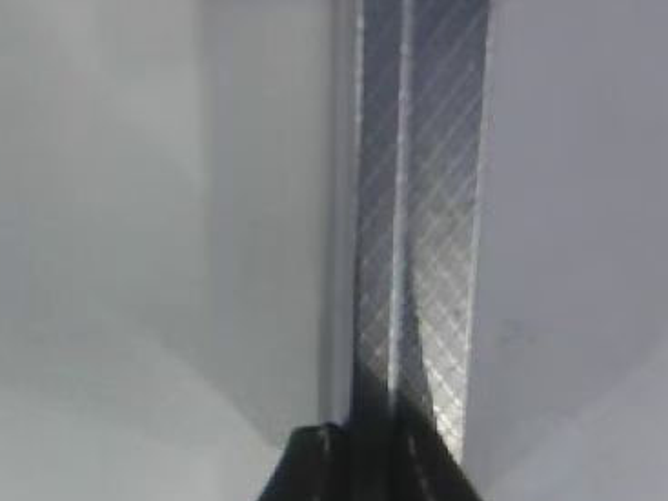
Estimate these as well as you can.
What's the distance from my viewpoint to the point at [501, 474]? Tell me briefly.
About 161 millimetres from the camera.
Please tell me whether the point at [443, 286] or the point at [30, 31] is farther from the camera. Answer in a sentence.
The point at [443, 286] is further.
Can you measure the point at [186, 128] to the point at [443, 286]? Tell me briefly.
approx 48 millimetres
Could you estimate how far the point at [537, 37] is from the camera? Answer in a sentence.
I'd estimate 134 millimetres.
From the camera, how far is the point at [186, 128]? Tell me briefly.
Approximately 133 millimetres.
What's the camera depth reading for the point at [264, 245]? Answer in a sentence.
It's roughly 142 millimetres from the lens.
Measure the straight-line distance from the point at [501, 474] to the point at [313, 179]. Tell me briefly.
~65 millimetres
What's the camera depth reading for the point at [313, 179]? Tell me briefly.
139 millimetres or so.
